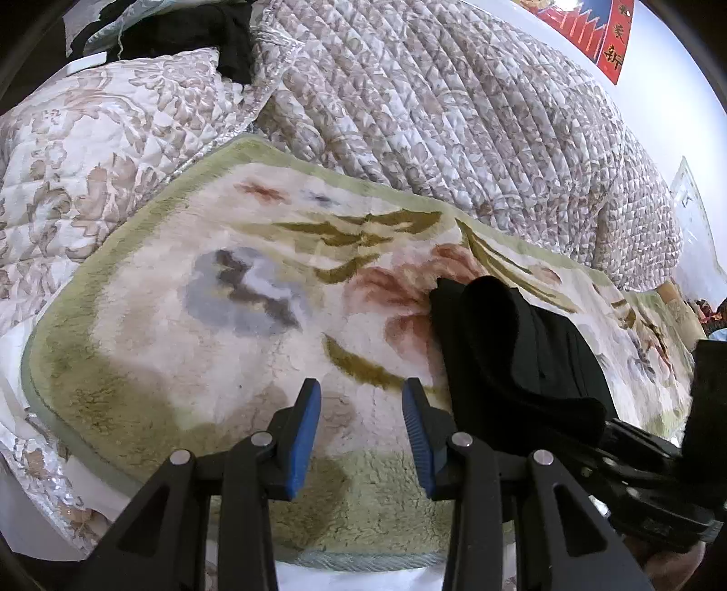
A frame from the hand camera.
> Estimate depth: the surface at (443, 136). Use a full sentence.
The surface at (443, 136) appears at a camera distance of 418 mm.
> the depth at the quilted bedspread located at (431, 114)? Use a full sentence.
The quilted bedspread located at (431, 114) appears at a camera distance of 397 mm.
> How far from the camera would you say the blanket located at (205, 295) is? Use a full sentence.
Measured from the camera, the blanket located at (205, 295) is 163 mm away.
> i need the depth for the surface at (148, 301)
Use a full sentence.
From the viewpoint of this photo, the surface at (148, 301) is 140 mm away.
